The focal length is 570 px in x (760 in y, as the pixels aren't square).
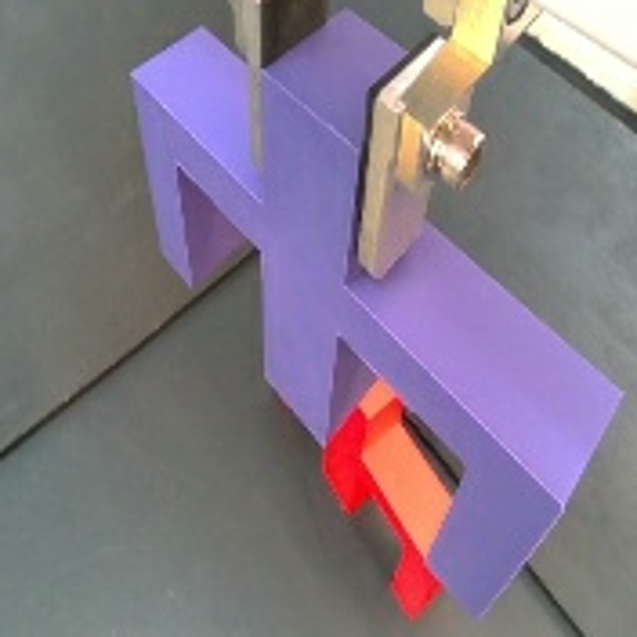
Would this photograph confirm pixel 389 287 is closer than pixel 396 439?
Yes

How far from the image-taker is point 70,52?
381 millimetres

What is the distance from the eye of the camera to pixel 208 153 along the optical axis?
175 millimetres

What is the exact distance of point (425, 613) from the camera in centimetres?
35.9

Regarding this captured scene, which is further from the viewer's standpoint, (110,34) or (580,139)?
(110,34)

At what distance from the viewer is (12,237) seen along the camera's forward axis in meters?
0.370

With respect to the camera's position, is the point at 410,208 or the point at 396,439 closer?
the point at 410,208

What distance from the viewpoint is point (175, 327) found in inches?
17.38

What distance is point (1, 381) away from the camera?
37.3cm

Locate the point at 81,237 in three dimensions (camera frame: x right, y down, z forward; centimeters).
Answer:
(-16.8, -4.3, 39.4)

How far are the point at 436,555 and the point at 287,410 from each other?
239mm

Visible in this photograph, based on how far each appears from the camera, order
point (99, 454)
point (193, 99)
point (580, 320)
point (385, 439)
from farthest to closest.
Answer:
point (99, 454)
point (580, 320)
point (385, 439)
point (193, 99)

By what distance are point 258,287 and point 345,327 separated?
1.011 ft

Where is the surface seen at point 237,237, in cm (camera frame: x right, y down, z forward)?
(-3.6, -2.7, 25.1)

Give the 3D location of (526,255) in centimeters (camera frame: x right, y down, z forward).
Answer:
(13.5, -3.1, 37.2)

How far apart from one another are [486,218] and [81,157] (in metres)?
0.282

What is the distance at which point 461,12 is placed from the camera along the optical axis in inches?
4.23

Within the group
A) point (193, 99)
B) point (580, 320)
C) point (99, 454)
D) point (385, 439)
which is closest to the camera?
point (193, 99)

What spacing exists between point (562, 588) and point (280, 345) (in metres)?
0.258

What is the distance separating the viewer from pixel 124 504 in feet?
1.229

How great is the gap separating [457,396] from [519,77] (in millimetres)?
287

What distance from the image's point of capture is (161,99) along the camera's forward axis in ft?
0.603

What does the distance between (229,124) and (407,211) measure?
2.77 inches
